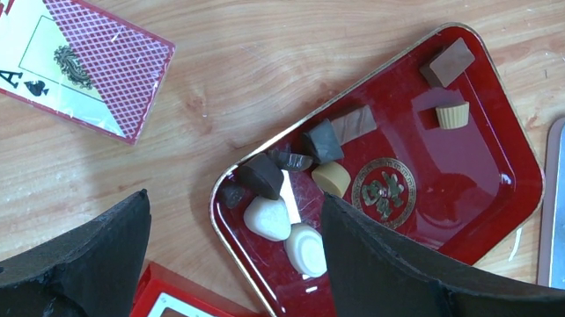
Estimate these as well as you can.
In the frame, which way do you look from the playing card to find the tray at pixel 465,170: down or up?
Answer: Down
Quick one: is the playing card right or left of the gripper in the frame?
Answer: Left
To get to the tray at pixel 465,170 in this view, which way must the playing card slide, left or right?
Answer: Right
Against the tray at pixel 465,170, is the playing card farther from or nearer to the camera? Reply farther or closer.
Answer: Closer
